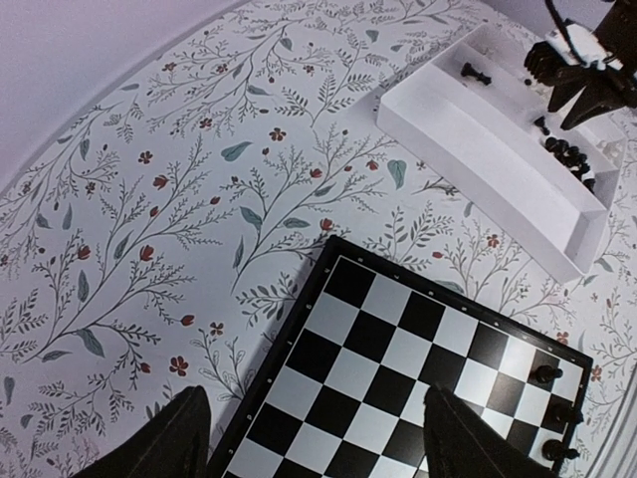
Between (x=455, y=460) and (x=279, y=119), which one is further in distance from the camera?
(x=279, y=119)

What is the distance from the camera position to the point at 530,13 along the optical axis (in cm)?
43.9

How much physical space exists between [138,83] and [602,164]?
594 millimetres

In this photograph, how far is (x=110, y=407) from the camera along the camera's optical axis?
0.750 ft

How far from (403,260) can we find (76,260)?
311 millimetres

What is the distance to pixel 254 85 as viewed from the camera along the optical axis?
35.9 centimetres

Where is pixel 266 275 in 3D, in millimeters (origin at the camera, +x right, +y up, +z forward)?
(-41, -34, 278)

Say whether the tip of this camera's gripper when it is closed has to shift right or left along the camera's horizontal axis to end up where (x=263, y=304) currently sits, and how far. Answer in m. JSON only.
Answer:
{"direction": "left", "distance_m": 0.043}

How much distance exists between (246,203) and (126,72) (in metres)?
0.28

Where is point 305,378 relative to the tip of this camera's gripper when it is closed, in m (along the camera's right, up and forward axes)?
(-0.008, -0.053, 0.138)

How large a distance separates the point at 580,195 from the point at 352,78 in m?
0.29

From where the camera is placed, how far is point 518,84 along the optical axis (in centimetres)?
34.2

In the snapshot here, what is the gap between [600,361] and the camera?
0.25 meters

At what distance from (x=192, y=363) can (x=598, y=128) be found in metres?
0.57

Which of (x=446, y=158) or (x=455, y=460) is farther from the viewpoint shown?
(x=446, y=158)

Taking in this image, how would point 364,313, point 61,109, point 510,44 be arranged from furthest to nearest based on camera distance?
point 510,44, point 61,109, point 364,313

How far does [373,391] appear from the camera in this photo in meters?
0.23

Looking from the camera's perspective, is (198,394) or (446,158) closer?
(198,394)

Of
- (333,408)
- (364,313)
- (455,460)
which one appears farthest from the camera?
(364,313)

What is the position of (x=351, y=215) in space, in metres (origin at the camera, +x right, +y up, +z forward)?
(0.032, 0.017, 0.299)

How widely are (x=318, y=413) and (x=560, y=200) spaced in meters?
0.33

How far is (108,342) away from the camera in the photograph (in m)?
0.25

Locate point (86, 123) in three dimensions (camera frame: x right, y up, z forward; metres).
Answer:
(-0.285, 0.137, 0.341)

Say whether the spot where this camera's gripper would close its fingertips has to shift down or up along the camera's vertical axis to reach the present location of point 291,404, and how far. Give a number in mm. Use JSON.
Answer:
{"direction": "down", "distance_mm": 71}

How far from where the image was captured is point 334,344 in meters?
0.24

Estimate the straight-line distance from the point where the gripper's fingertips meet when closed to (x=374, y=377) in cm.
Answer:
15.5

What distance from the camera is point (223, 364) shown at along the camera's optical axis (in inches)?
9.80
